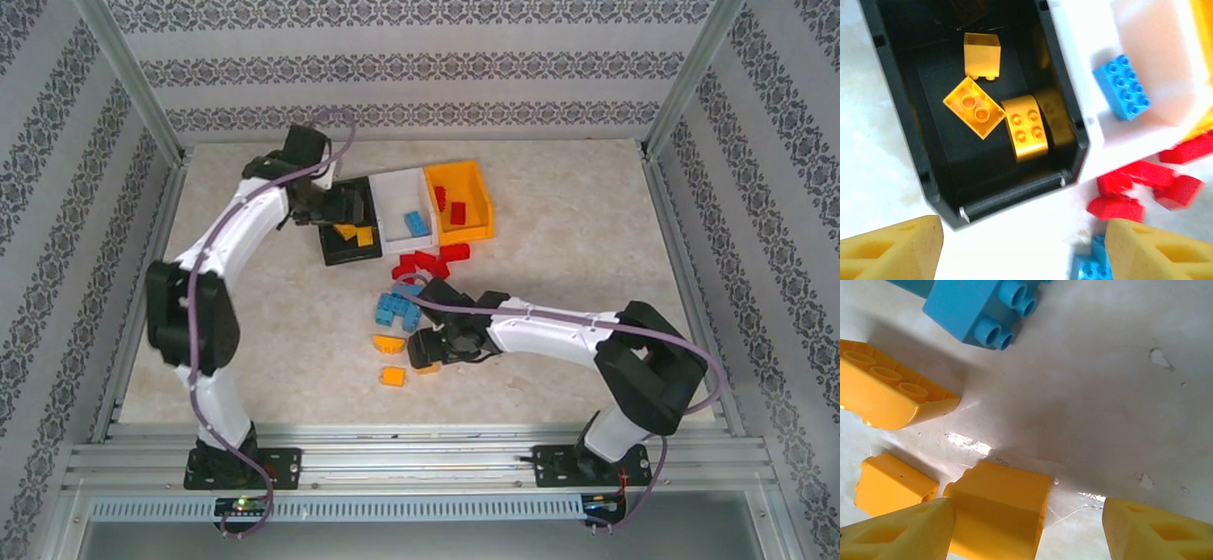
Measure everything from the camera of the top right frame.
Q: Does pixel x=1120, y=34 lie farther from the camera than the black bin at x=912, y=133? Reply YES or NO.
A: YES
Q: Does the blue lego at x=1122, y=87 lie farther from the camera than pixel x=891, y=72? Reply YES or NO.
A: YES
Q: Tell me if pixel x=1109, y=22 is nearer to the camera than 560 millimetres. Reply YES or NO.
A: YES
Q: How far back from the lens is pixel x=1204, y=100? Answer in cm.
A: 20.3 centimetres or so.
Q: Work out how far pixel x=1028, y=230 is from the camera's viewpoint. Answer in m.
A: About 0.246 metres from the camera.
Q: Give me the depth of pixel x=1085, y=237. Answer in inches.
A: The camera is 10.3 inches from pixel x=1085, y=237.
